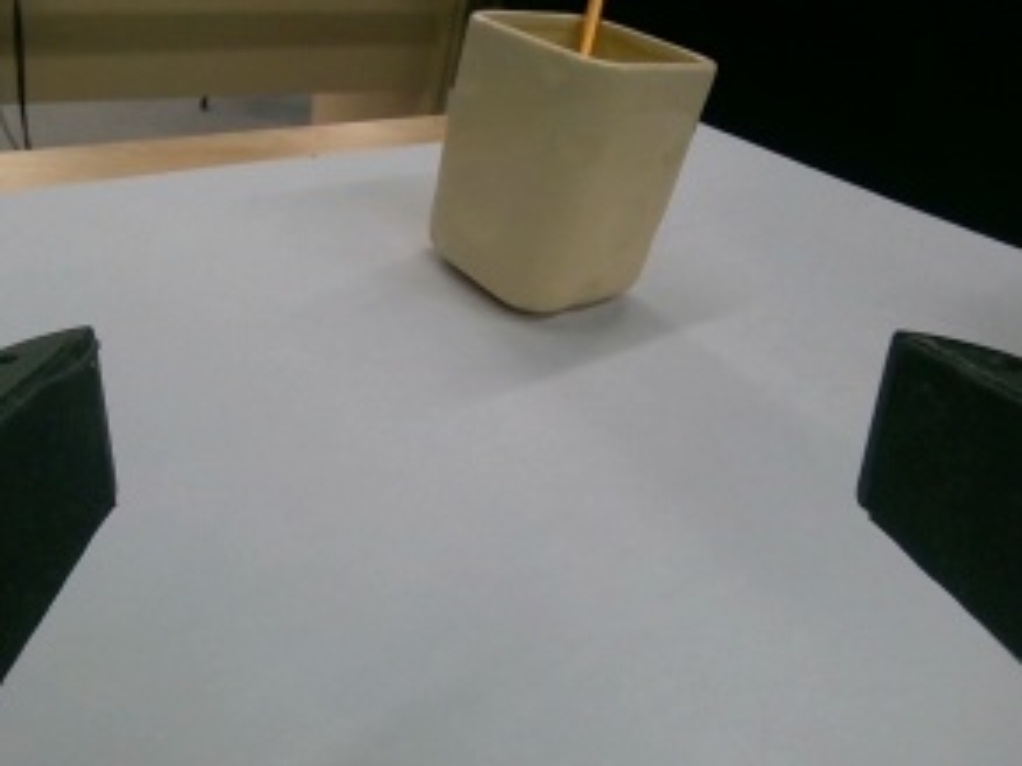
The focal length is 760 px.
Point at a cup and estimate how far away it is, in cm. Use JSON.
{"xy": [572, 124], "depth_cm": 28.2}
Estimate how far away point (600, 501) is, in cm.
24.6
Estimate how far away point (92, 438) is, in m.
0.088
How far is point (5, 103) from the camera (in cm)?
143.6
